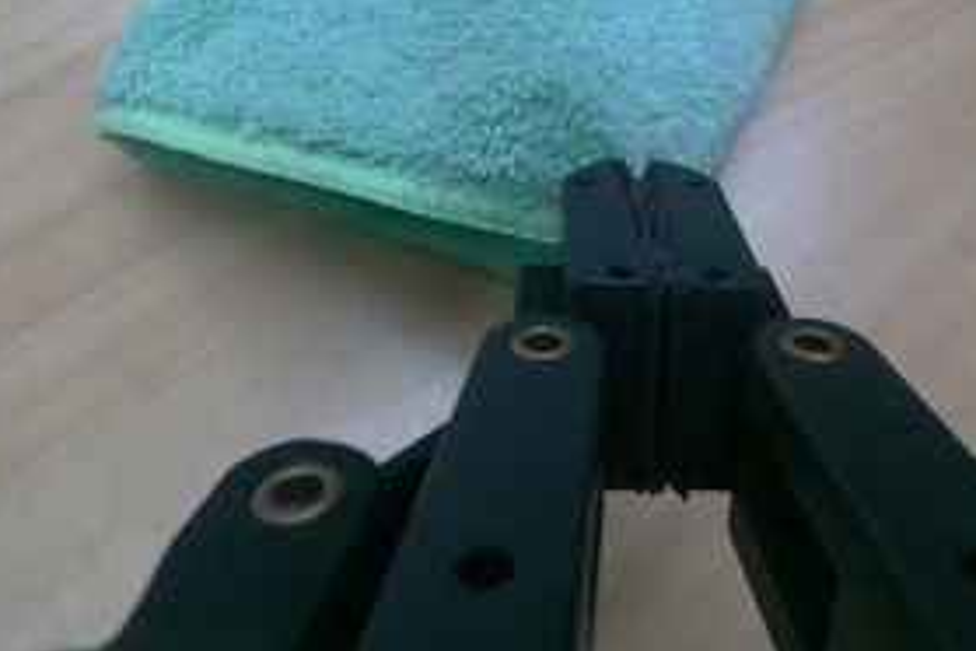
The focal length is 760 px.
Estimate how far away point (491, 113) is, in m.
0.14
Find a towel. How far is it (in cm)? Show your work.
Location: (467, 1)
Opposite edges: (117, 45), (778, 45)
Apparent size = 778 - 117 = 661 px
Actual size: about 14.2 cm
Distance from the camera = focal length * actual size / apparent size = 760 * 14.2 / 661 = 16.3 cm
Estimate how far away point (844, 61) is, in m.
0.19
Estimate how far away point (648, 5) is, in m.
0.17
